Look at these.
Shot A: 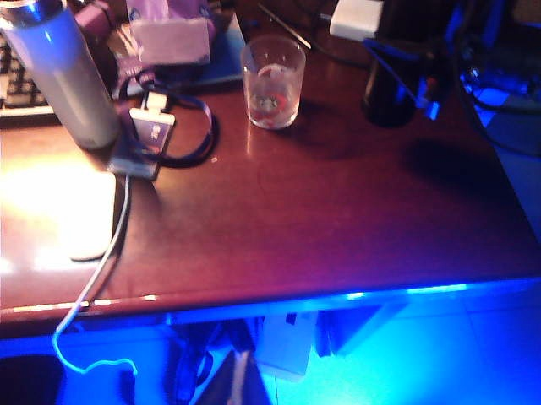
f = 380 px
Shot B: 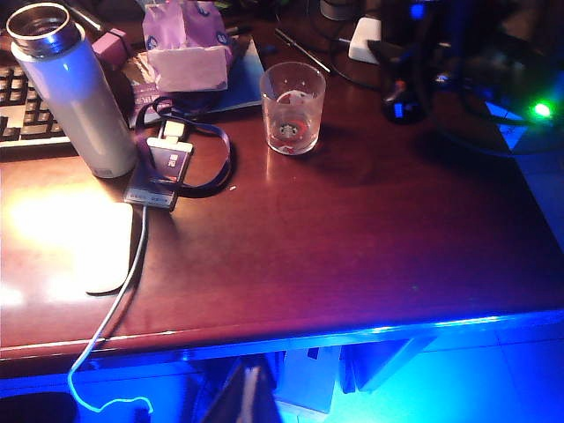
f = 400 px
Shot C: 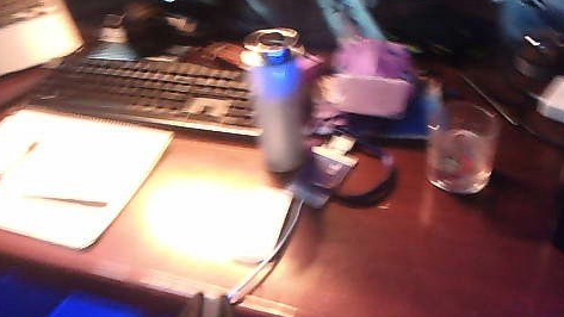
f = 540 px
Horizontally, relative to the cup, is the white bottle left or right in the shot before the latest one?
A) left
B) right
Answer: A) left
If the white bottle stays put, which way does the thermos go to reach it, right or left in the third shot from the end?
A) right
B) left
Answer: B) left
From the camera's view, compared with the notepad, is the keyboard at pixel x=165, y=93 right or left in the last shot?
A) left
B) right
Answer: B) right
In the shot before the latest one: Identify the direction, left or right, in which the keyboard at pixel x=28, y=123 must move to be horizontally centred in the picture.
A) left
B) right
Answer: B) right
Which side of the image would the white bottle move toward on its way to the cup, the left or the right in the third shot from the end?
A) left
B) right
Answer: B) right
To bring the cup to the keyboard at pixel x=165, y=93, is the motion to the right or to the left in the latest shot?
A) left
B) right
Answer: A) left
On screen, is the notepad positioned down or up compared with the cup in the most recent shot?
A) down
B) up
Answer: A) down
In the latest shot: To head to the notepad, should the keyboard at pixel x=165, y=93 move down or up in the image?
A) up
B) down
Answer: B) down
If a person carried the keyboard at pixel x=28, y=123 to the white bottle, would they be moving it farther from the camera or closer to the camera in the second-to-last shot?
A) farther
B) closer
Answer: B) closer
